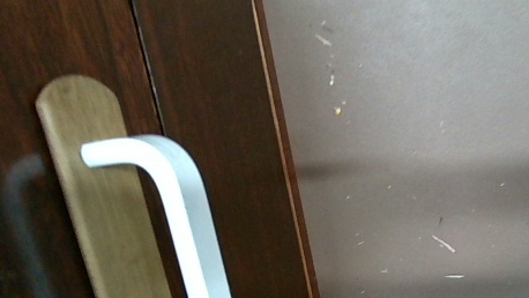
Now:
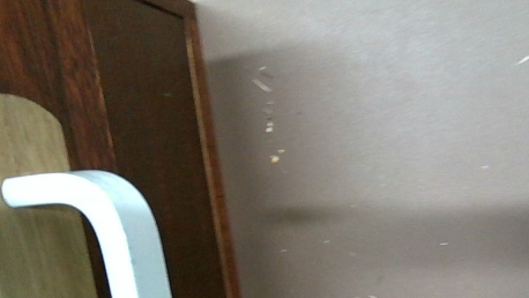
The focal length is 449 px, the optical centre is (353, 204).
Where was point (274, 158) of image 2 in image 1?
[337, 110]
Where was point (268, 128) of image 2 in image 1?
[331, 81]
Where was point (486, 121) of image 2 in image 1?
out of view
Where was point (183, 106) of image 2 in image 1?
[252, 64]
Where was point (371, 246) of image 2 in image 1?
[432, 189]
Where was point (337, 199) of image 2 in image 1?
[399, 146]
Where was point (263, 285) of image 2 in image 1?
[330, 230]
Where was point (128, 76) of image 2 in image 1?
[209, 37]
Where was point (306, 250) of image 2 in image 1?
[370, 195]
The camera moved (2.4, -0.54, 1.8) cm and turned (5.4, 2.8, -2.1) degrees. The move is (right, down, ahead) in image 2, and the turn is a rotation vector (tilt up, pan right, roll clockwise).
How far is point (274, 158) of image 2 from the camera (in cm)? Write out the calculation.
In image 1: (337, 110)
Lens distortion: small
Without the rotation = (337, 110) rotated by (-5.4, -2.8, 2.1) degrees = (318, 152)
Parallax in x = 318 - 274 = 44 px
Pixels from centre = 318 - 353 = -35 px
Depth = (focal length * move right - pixels from centre * move ahead) / parallax = (449 * 2.4 - (-35) * 1.8) / 44 = (1077.6 - (-63)) / 44 = 1140.6 / 44 = 25.9 cm
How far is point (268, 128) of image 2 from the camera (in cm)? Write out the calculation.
In image 1: (331, 81)
Lens distortion: small
Without the rotation = (331, 81) rotated by (-5.4, -2.8, 2.1) degrees = (313, 124)
Parallax in x = 313 - 268 = 45 px
Pixels from centre = 313 - 353 = -40 px
Depth = (focal length * move right - pixels from centre * move ahead) / parallax = (449 * 2.4 - (-40) * 1.8) / 45 = (1077.6 - (-72)) / 45 = 1149.6 / 45 = 25.5 cm
